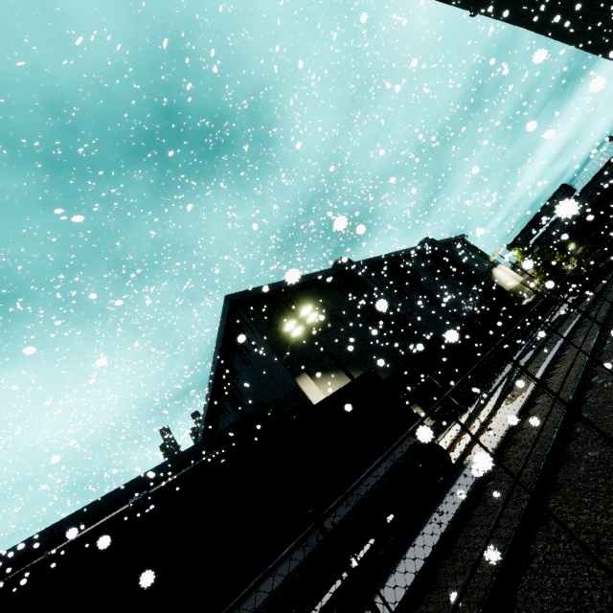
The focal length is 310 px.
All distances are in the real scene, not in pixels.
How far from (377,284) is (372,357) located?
717 centimetres

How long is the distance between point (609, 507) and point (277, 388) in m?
19.5

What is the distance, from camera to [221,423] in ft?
106

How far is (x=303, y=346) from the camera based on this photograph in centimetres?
2184

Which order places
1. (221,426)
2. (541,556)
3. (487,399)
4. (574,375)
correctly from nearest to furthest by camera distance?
(541,556) < (574,375) < (487,399) < (221,426)

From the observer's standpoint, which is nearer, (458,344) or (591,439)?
(591,439)

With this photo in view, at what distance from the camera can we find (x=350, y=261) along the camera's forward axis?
2867cm

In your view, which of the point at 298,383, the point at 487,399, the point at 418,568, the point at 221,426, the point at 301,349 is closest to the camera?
the point at 418,568

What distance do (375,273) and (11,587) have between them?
109 ft

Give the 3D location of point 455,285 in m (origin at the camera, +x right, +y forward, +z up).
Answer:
(17.65, 36.31, 2.44)

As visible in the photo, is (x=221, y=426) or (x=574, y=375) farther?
(x=221, y=426)

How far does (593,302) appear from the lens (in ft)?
52.5

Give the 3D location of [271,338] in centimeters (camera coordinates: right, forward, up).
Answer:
(-237, 2077, -217)

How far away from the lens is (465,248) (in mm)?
46406

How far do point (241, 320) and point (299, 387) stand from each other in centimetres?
665

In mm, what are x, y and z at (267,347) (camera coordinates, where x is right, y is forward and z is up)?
(-2581, 20391, -2708)

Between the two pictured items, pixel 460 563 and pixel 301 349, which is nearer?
pixel 460 563

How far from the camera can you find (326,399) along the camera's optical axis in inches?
381

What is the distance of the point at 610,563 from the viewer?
307 cm

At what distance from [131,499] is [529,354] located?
2669 cm

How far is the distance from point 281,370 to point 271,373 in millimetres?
2275

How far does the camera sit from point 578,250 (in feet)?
133

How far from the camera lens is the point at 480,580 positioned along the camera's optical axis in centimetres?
424
